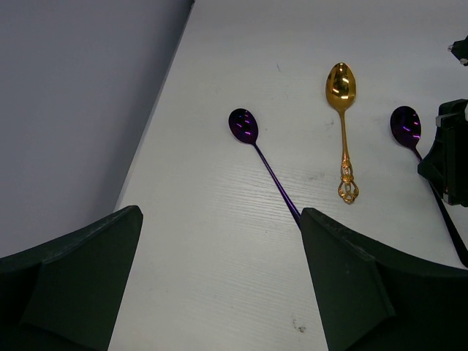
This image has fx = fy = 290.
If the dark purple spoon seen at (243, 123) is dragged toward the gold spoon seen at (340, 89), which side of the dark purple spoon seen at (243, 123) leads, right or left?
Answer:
Right.
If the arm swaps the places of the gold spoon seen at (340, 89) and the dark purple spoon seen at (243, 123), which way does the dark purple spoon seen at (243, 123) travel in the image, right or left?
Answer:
Right.
